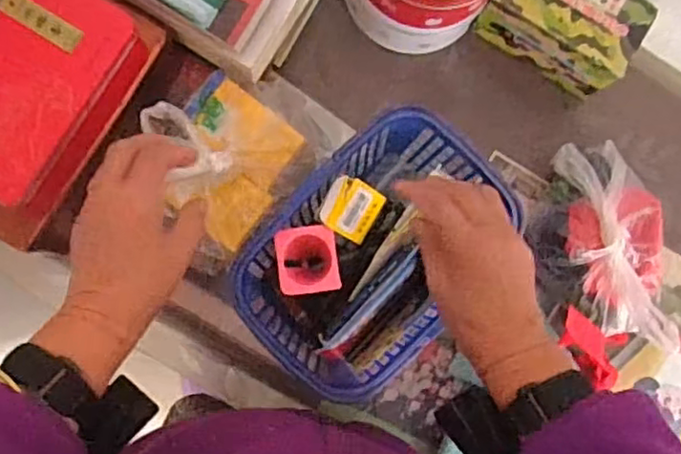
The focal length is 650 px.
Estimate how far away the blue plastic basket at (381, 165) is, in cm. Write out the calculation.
Endpoints: (272, 358), (478, 152)
True size ≈ 24.8 cm
Size in the image = √((478 − 272)² + (358 − 152)²) = 291 px
Depth = focal length × true size / size in the image = 650 × 24.8 / 291 = 55.4 cm
